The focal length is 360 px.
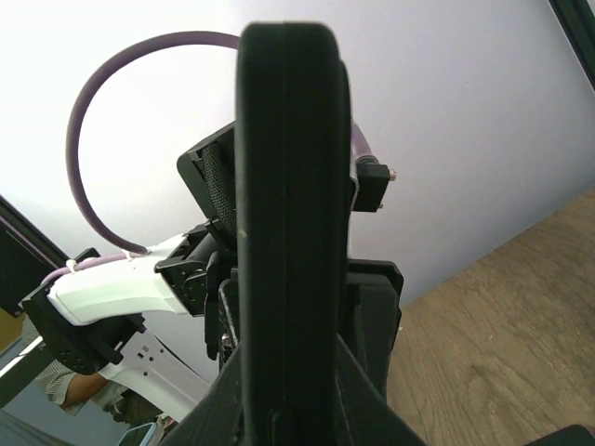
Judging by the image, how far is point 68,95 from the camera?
0.65m

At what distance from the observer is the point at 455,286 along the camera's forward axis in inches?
25.86

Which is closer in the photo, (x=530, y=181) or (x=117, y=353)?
(x=117, y=353)

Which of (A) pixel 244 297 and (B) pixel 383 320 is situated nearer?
(A) pixel 244 297

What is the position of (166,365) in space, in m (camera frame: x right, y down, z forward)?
(-0.168, 0.186, 0.470)

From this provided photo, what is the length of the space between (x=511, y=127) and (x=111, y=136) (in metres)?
0.74

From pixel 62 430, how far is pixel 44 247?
107.12 inches

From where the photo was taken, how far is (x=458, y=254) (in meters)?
0.74

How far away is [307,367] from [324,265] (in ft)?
0.06

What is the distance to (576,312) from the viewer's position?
0.46 m

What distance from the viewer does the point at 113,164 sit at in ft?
2.25

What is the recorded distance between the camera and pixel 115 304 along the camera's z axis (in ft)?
1.20

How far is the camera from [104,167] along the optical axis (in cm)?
68.8

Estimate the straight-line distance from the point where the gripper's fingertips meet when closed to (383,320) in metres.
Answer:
0.07

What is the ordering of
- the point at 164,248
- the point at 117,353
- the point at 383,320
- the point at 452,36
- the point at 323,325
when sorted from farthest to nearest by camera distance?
the point at 452,36 > the point at 117,353 > the point at 164,248 > the point at 383,320 > the point at 323,325

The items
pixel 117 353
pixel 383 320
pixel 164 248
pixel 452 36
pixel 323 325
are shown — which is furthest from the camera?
pixel 452 36

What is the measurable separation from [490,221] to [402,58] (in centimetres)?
36.2

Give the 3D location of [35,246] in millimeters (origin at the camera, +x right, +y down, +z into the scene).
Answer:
(-541, 49, 747)

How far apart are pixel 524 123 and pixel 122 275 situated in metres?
0.70

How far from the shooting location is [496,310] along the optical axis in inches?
21.74

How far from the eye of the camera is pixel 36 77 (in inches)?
25.25

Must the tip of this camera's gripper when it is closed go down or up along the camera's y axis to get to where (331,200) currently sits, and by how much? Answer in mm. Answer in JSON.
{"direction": "up", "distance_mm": 38}

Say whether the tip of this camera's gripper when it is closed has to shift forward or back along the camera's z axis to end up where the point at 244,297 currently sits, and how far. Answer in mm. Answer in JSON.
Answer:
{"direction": "back", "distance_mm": 40}

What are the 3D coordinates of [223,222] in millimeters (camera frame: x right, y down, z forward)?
(-53, 0, 267)

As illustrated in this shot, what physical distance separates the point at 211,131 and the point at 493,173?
0.54 meters

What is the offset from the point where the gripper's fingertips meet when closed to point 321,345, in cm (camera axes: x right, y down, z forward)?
(0.2, -1.6, -3.9)

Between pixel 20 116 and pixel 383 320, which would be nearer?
pixel 383 320
